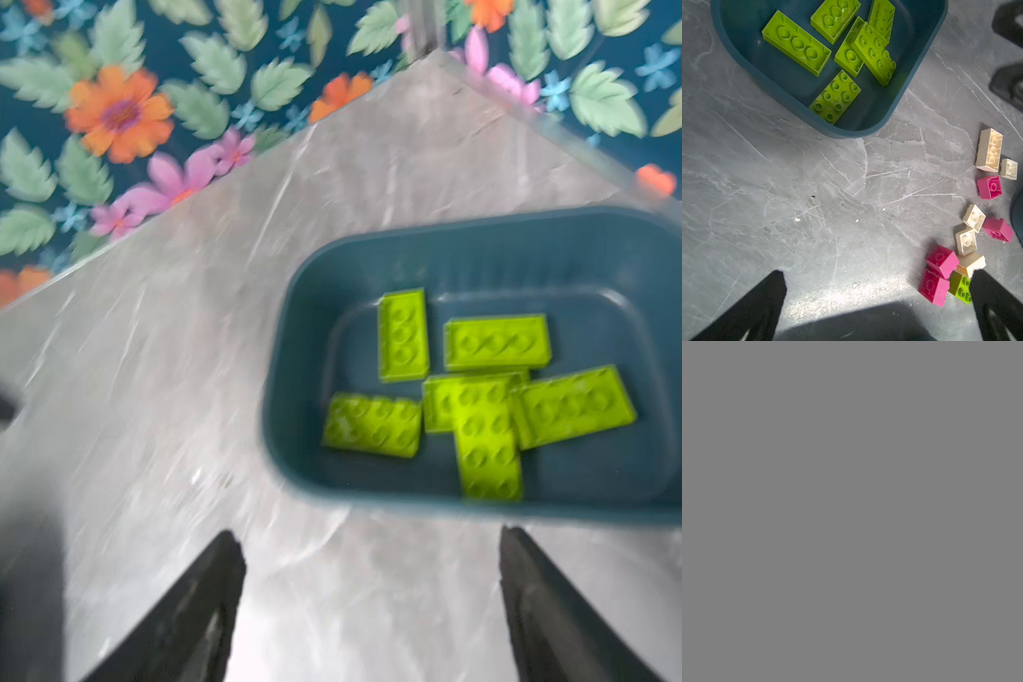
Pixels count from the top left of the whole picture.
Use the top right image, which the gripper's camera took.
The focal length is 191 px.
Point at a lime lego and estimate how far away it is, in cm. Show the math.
Location: (960, 286)
Edge pixels: (956, 297), (967, 277)
Span in the image = √((967 - 956)² + (297 - 277)²) = 23 px
Actual span ≈ 3.1 cm
Distance from the camera = focal length × actual span / span in the image = 191 × 3.1 / 23 = 25.7 cm
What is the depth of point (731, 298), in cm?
18.5
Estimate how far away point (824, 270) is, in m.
0.22
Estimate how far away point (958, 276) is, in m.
0.28
